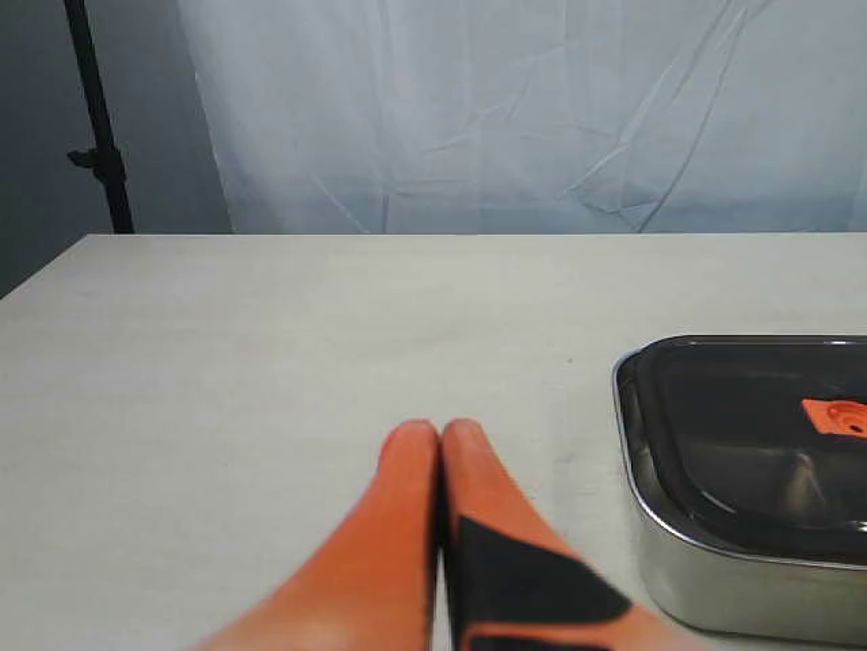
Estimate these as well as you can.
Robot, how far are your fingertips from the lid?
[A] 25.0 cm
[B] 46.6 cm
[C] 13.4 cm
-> A
